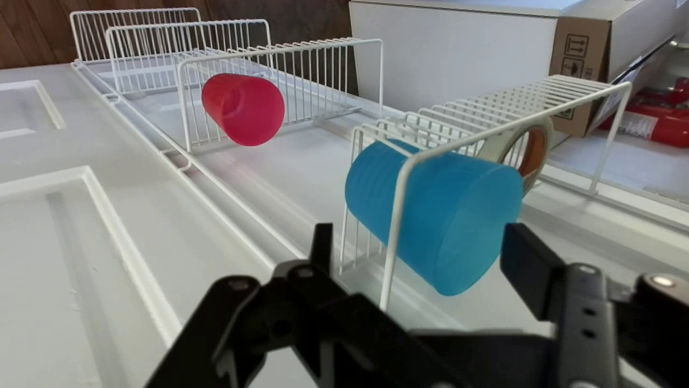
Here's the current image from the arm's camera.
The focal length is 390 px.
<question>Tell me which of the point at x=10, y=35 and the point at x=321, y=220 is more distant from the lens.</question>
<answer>the point at x=10, y=35</answer>
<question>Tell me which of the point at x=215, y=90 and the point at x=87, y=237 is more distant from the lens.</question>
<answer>the point at x=215, y=90</answer>
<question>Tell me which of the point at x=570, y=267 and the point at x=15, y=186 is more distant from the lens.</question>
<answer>the point at x=15, y=186</answer>
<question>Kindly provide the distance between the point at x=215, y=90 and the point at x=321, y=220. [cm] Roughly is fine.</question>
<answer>20 centimeters</answer>
